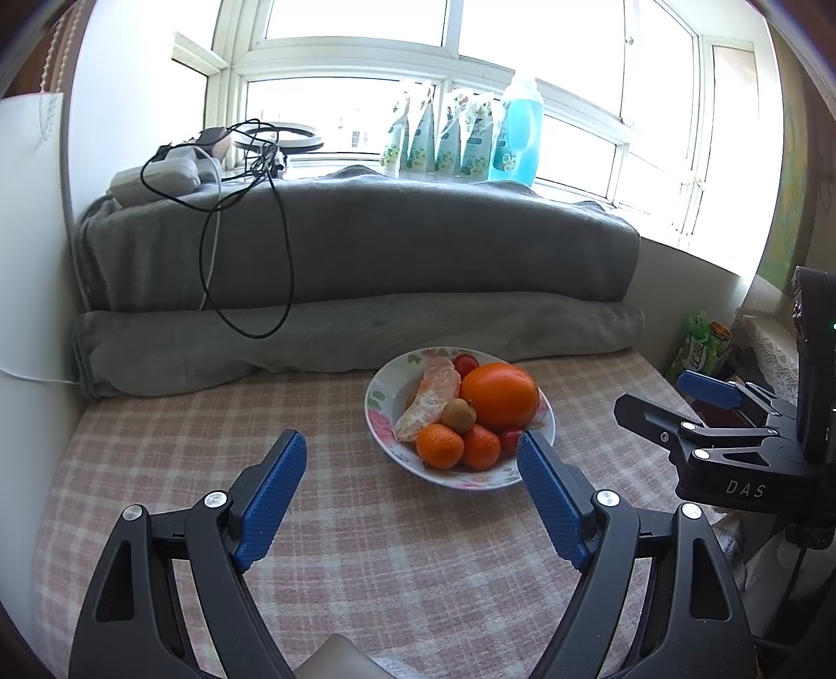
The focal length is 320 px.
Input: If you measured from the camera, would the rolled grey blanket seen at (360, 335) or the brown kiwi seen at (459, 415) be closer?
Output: The brown kiwi
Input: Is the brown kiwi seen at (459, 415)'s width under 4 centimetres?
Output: Yes
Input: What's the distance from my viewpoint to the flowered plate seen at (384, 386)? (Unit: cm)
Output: Approx. 30.8 centimetres
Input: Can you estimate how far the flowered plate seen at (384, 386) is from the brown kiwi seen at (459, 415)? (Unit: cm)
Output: Approx. 9.2 centimetres
